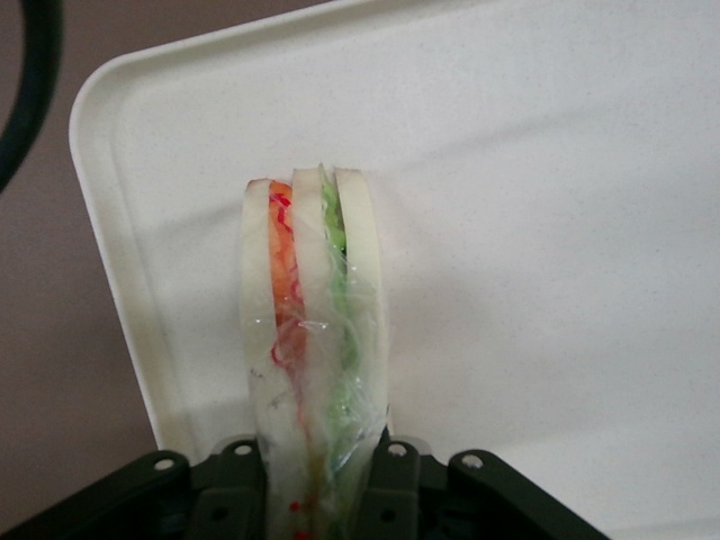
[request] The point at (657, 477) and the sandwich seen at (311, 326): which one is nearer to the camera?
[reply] the sandwich seen at (311, 326)
